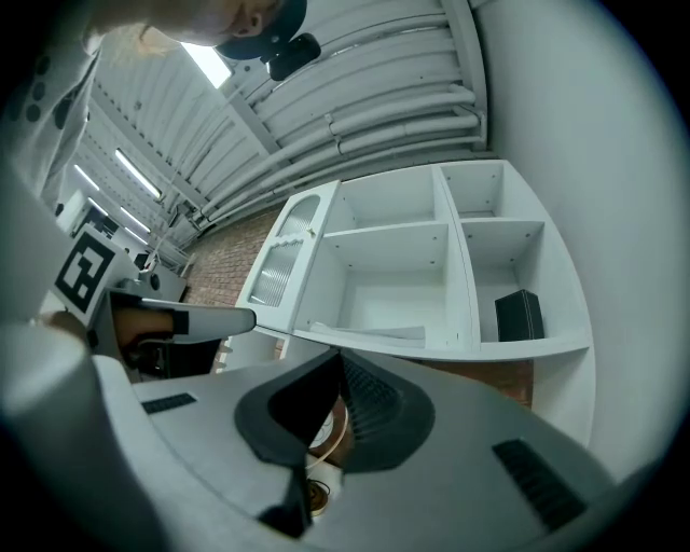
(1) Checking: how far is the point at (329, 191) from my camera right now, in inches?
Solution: 26 in.
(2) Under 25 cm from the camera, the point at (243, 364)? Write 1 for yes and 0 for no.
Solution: 0
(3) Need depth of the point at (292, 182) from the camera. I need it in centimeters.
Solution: 143 cm.
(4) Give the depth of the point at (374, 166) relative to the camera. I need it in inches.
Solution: 48 in.
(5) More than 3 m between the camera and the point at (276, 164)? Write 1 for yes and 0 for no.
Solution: 0
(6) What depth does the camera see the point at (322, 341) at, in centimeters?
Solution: 35 cm.
